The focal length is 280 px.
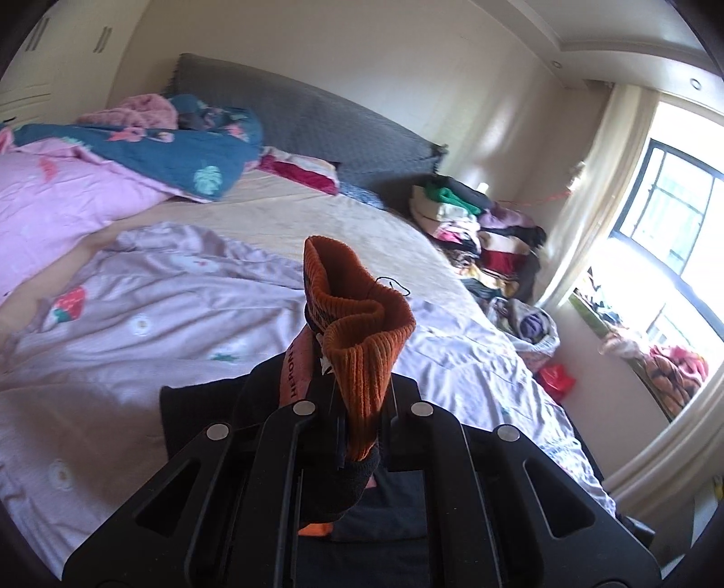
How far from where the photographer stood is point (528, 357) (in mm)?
1418

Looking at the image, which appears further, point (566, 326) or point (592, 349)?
point (566, 326)

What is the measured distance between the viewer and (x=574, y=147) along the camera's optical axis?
67.38 inches

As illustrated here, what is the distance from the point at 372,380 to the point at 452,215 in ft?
5.659

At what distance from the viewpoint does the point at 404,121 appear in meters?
1.923

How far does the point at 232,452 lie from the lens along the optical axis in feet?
0.196

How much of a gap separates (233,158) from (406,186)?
139.2 centimetres

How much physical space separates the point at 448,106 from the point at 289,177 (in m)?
1.515

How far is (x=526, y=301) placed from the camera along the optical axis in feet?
5.871

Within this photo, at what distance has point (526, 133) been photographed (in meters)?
2.072

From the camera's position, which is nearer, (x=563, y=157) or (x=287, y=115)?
(x=287, y=115)

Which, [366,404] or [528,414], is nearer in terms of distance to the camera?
[366,404]

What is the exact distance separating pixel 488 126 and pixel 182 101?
2.394m

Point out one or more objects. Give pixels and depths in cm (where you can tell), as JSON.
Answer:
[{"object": "headboard", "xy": [317, 118], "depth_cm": 162.8}, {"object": "window", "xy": [669, 217]}, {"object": "red bag", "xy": [556, 380], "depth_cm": 140.3}]

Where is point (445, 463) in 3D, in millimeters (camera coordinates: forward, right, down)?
(54, 20, 41)

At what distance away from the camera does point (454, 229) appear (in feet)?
5.401

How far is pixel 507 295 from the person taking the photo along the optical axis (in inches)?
72.53

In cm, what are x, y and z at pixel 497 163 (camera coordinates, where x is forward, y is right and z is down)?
(222.1, 128.2, -117.3)
